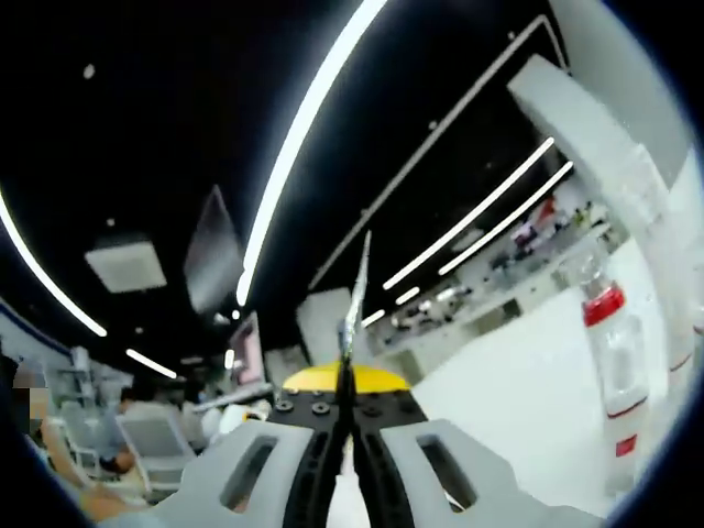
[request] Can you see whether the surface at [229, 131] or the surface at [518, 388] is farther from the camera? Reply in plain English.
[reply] The surface at [229, 131], I'd say.
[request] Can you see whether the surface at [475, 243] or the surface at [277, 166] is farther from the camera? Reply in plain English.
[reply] The surface at [475, 243], I'd say.
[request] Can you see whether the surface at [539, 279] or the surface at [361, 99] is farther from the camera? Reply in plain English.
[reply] The surface at [361, 99], I'd say.
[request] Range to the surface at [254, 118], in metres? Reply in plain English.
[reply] Depth: 1.76 meters.
